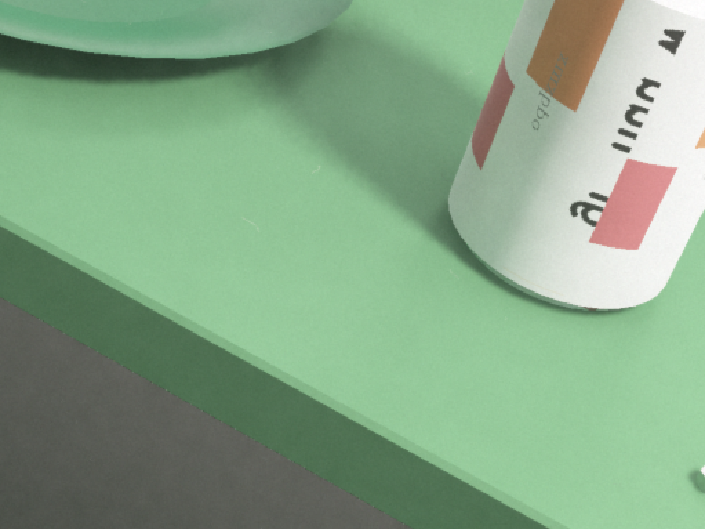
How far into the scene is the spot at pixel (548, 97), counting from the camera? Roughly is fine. Approx. 0.52 meters
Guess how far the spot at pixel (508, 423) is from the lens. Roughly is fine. Approx. 0.50 meters
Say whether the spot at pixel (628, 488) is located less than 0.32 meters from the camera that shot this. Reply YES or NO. NO
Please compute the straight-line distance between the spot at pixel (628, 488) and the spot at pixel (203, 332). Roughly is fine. Approx. 0.14 meters
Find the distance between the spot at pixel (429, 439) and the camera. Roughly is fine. Approx. 0.49 meters
